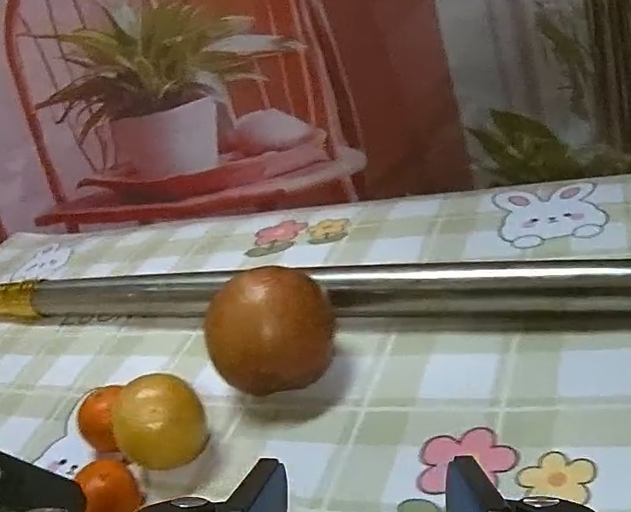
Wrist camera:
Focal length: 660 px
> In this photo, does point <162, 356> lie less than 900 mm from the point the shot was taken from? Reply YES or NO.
YES
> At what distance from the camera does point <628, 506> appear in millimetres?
approximately 214 mm
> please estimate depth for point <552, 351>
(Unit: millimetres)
approximately 303 mm
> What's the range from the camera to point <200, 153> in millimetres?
approximately 767 mm
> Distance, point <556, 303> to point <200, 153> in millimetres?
approximately 541 mm
